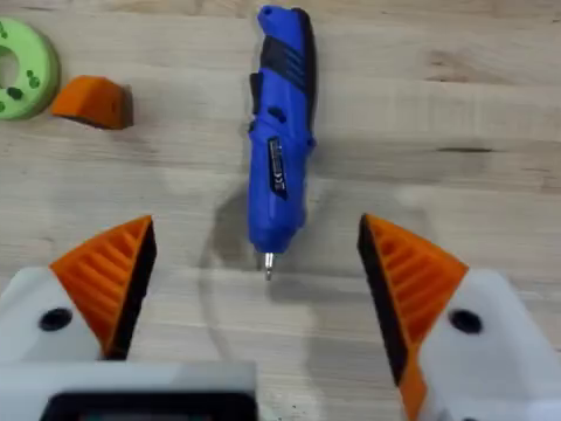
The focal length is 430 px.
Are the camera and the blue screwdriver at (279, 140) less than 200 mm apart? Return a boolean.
False
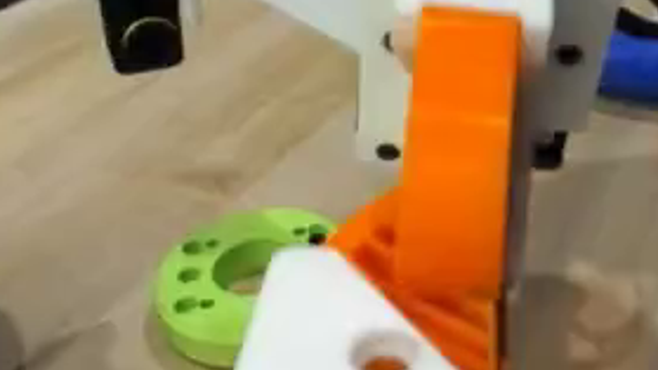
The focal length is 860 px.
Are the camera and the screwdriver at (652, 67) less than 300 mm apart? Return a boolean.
False
